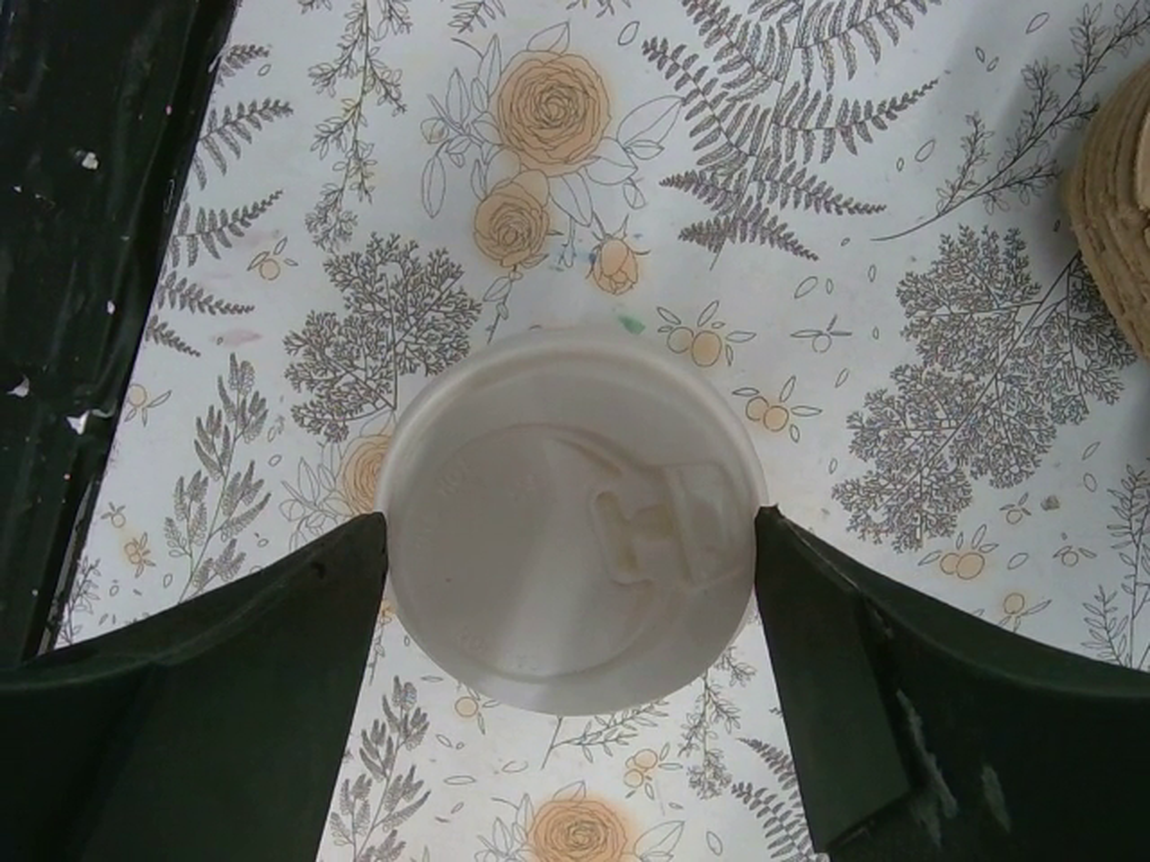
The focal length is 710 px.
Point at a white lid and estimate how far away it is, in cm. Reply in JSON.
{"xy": [572, 492], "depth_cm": 14.7}
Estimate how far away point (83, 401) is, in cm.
27.2
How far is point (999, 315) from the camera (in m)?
0.250
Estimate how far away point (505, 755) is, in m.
0.293
